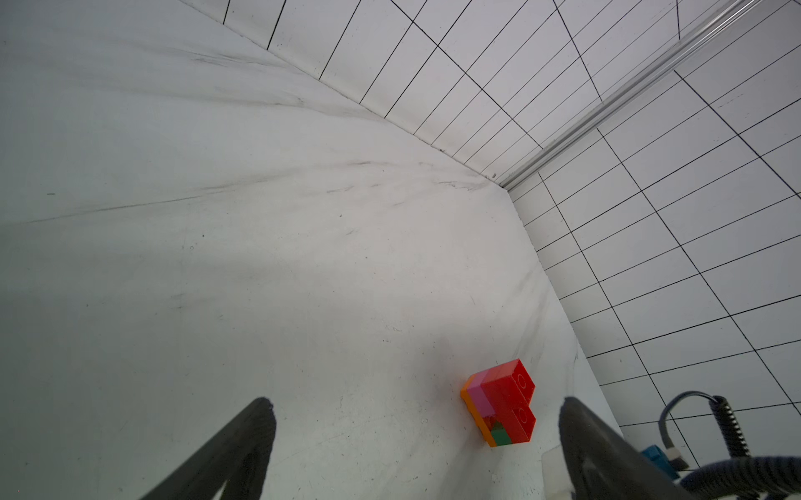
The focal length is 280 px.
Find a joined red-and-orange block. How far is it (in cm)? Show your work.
Location: (503, 402)
Edges: (475, 422), (534, 390)
Span in pixels = √((534 − 475)² + (422 − 390)²) = 67 px
Physical span ≈ 7.0 cm
Depth = focal length × physical span / span in pixels = 280 × 7.0 / 67 = 29.3 cm
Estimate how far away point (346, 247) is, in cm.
29.9
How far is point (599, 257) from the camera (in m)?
0.676
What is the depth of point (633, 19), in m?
0.524
